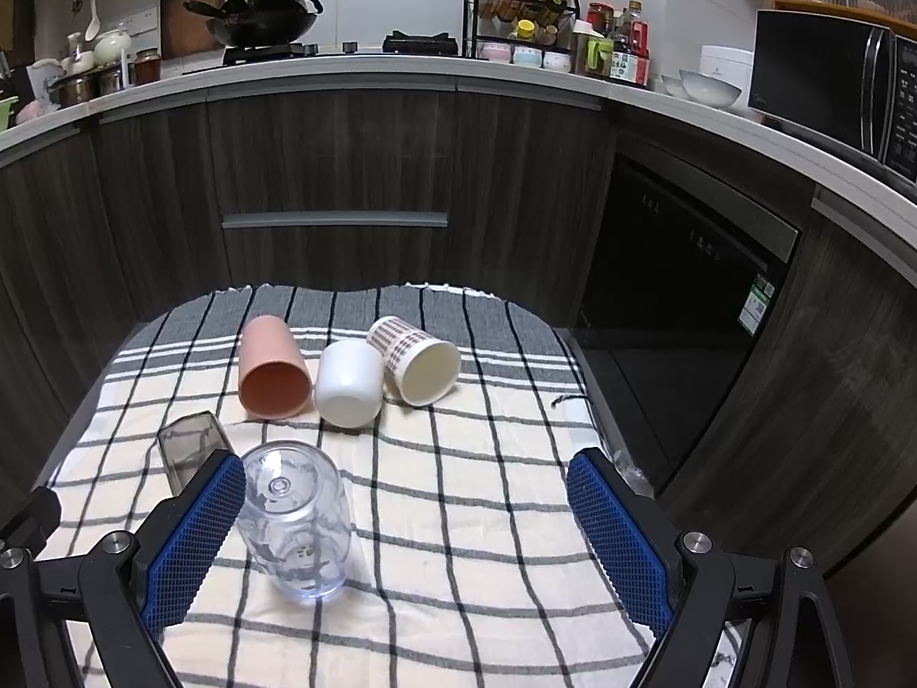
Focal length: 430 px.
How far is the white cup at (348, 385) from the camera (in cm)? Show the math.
Real size ≈ 8.5 cm
Endpoints: (346, 428), (352, 340)
Size in pixels = √((352 - 346)² + (428 - 340)²) = 88 px
Distance = focal length · real size / size in pixels = 430 · 8.5 / 88 = 41.5 cm
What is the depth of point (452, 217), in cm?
103.6
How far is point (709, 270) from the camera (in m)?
0.580
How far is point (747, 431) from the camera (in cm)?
47.9
